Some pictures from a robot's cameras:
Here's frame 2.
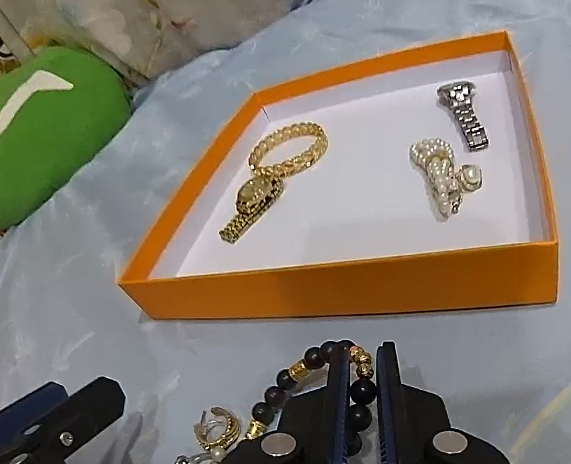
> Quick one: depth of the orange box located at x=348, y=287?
Estimated at 6.3 inches.
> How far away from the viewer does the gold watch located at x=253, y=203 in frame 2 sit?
Somewhere near 10.2 inches.
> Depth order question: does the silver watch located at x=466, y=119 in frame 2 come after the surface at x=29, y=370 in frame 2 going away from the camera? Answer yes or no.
No.
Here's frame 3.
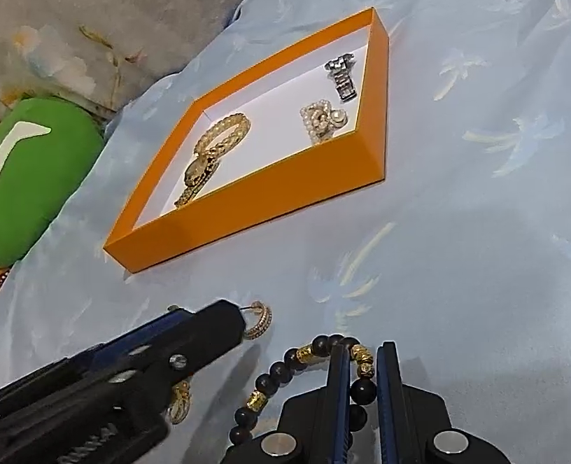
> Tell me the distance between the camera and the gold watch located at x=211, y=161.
13.8 inches, roughly.
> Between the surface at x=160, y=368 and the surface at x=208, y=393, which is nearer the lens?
I'd say the surface at x=160, y=368.
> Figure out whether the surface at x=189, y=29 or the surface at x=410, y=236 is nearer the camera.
That's the surface at x=410, y=236.
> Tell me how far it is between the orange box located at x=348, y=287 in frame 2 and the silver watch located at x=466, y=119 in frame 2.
approx 5.3 inches
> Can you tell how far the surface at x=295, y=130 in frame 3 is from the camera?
Close to 12.3 inches.
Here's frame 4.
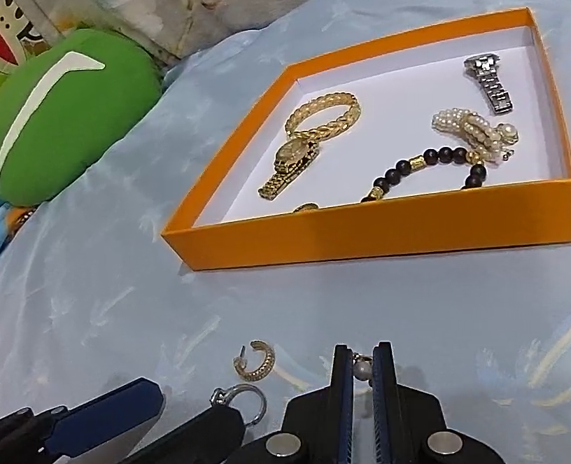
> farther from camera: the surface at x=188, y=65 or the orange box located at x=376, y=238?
That's the surface at x=188, y=65.
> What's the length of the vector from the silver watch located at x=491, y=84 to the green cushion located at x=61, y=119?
roughly 24.2 inches
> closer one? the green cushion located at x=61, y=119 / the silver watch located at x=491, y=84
It's the silver watch.
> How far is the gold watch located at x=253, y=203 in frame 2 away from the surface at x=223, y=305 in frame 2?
3.2 inches or so.
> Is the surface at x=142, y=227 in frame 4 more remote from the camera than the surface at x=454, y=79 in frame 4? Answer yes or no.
Yes.
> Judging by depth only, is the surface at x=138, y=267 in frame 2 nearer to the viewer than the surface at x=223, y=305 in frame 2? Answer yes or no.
No.
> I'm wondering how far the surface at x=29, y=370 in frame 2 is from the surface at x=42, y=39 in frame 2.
The distance is about 26.0 inches.
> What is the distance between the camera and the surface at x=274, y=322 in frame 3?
Roughly 7.4 inches from the viewpoint.
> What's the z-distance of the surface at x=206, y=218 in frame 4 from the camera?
Approximately 10.5 inches.
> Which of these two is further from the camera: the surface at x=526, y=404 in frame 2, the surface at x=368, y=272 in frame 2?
The surface at x=368, y=272 in frame 2.
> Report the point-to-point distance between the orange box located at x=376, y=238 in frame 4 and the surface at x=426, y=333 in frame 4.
Approximately 1.9 inches.
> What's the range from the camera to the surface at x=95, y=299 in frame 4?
I'd say 11.8 inches.
